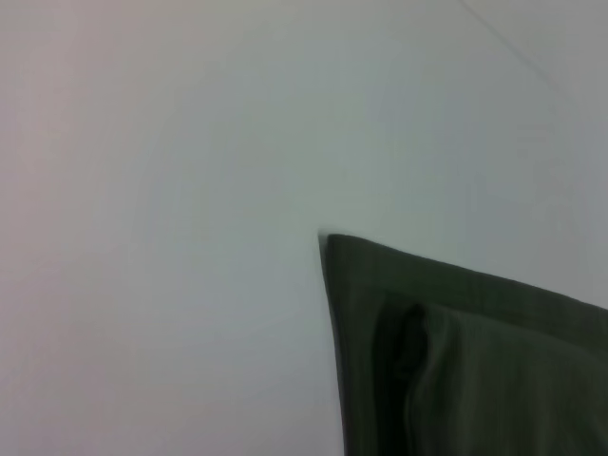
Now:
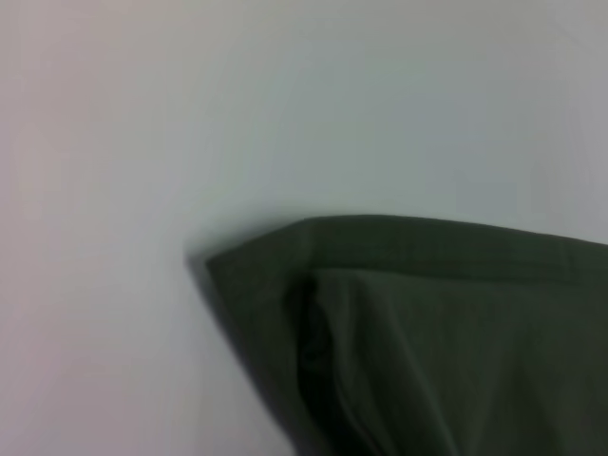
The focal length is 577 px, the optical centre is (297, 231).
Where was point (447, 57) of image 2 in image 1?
[509, 142]
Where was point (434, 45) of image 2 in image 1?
[499, 131]
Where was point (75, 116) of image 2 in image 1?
[252, 168]
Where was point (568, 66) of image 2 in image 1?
[606, 158]
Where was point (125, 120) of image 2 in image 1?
[283, 174]
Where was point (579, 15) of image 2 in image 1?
out of view
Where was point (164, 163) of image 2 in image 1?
[307, 210]
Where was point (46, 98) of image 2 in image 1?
[234, 153]
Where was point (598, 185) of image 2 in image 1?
out of view
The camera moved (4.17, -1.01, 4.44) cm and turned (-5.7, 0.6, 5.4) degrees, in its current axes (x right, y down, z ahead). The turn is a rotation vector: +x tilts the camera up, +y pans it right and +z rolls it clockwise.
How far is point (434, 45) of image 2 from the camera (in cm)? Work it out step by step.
Match in image 1: (499, 131)
Lens distortion: small
With the camera's turn undone = (499, 131) rotated by (5.7, -0.6, -5.4) degrees = (484, 52)
Disparity in x = 484 - 434 = 50 px
Pixels from centre = 484 - 297 = 187 px
Depth = (focal length * move right - pixels from centre * move ahead) / disparity = (577 * 4.17 - 187 * 4.44) / 50 = (2406.09 - 830.28) / 50 = 1575.81 / 50 = 31.5 cm
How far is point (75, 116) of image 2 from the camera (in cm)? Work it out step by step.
Match in image 1: (252, 168)
Lens distortion: small
With the camera's turn undone = (252, 168) rotated by (5.7, -0.6, -5.4) degrees = (237, 114)
Disparity in x = 237 - 75 = 162 px
Pixels from centre = 237 - 297 = -60 px
Depth = (focal length * move right - pixels from centre * move ahead) / disparity = (577 * 4.17 - (-60) * 4.44) / 162 = (2406.09 - (-266.4)) / 162 = 2672.49 / 162 = 16.5 cm
